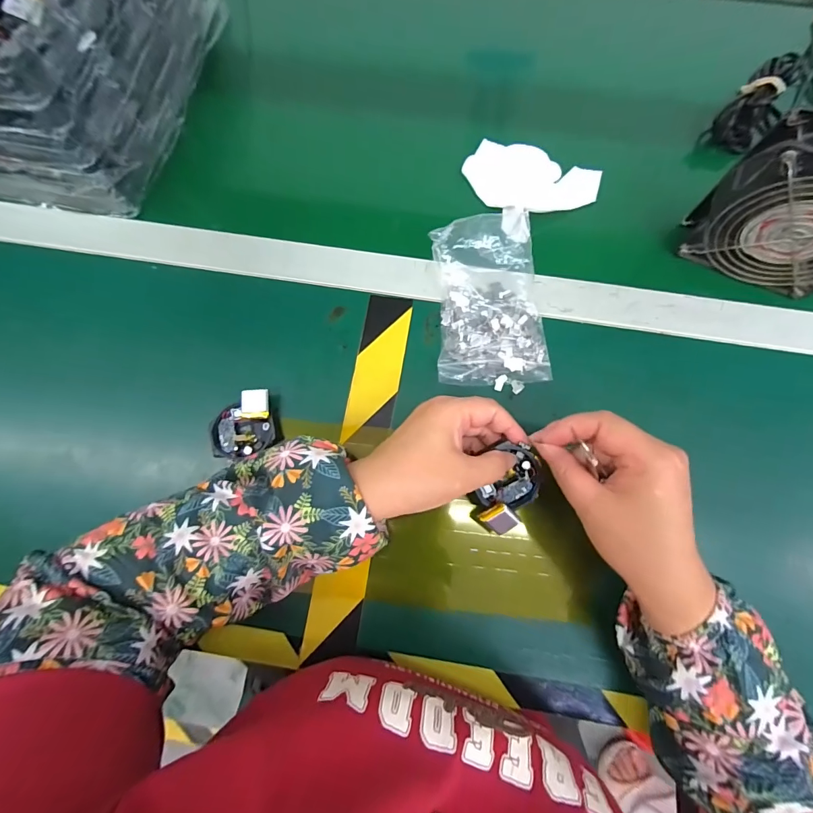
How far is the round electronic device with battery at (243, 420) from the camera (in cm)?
31.9
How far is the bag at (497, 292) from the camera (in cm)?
33.3
